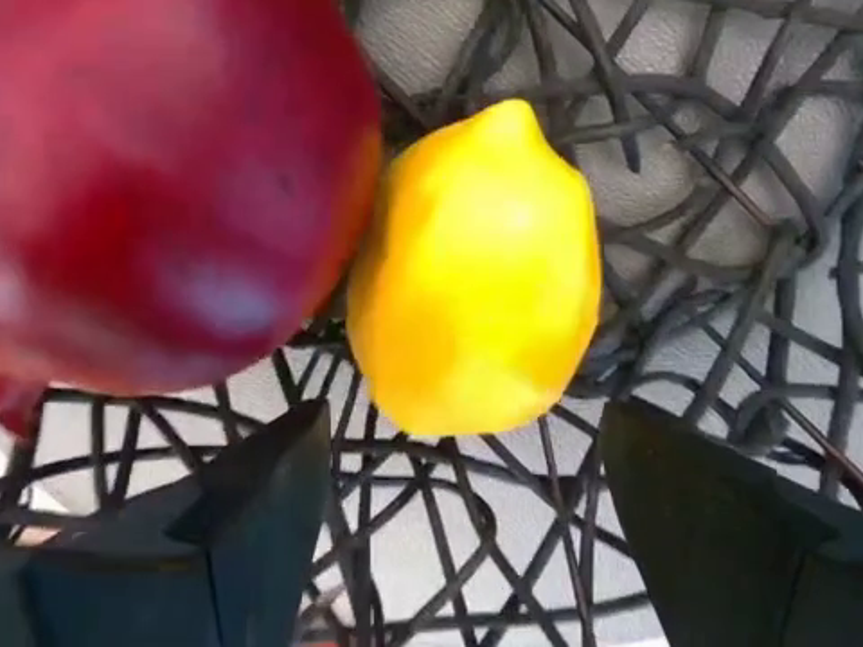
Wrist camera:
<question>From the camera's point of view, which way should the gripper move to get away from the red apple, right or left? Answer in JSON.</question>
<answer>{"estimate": "right"}</answer>
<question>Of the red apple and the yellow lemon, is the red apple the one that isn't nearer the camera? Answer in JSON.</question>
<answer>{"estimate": "no"}</answer>
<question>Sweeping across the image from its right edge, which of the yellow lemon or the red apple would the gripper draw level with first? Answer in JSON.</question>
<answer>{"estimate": "the yellow lemon"}</answer>
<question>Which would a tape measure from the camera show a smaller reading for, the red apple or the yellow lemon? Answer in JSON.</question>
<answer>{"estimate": "the red apple"}</answer>
